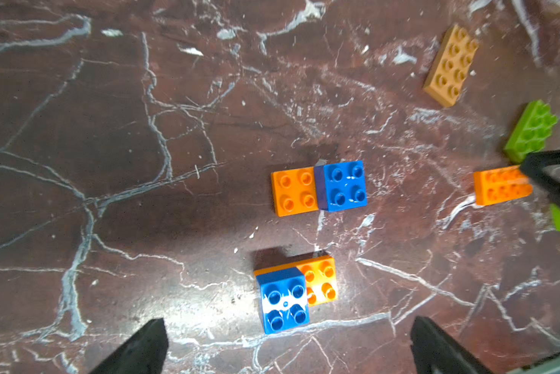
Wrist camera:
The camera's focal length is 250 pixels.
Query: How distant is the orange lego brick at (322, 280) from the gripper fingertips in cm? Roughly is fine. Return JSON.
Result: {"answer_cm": 11}
